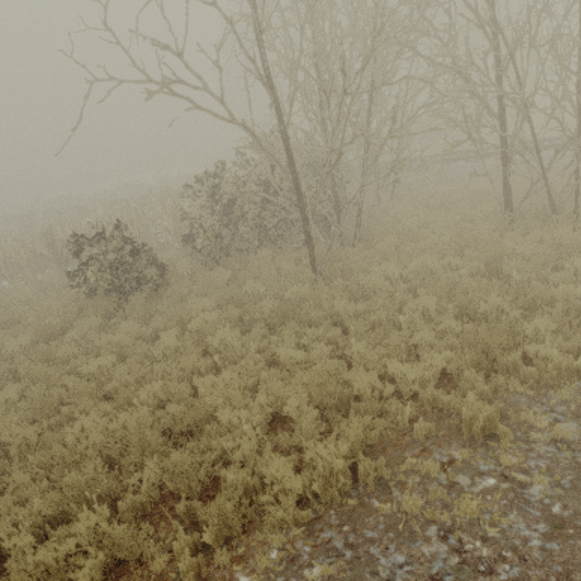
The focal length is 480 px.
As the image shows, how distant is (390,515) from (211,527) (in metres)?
1.87

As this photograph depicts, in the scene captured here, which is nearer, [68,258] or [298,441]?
[298,441]

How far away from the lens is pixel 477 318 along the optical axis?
794 cm

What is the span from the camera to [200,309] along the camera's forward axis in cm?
1055

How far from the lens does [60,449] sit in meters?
6.28

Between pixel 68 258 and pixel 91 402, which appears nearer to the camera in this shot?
pixel 91 402

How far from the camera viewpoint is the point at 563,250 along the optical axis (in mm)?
9765

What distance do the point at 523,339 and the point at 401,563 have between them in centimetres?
450

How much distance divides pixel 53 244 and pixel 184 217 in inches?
262

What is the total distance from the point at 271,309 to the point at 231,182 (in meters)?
5.73

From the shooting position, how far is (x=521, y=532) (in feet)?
14.7

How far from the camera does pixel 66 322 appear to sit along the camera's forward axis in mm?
11789

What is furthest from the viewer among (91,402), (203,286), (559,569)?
(203,286)

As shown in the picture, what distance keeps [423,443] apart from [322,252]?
761 cm

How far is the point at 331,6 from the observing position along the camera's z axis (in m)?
11.2

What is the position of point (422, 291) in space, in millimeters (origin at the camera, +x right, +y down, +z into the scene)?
(2526, 35, 9393)

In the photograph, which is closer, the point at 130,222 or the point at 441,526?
the point at 441,526

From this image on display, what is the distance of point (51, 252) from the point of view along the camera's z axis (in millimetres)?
18171

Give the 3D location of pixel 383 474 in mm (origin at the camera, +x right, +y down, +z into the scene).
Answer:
(1053, 2116, 5420)

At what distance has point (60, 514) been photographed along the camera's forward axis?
226 inches

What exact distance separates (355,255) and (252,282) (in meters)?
3.00

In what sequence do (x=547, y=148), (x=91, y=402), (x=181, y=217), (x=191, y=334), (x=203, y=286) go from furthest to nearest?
(x=547, y=148) > (x=181, y=217) > (x=203, y=286) > (x=191, y=334) > (x=91, y=402)

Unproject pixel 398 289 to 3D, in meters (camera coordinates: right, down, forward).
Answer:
(2.17, 0.01, 9.88)
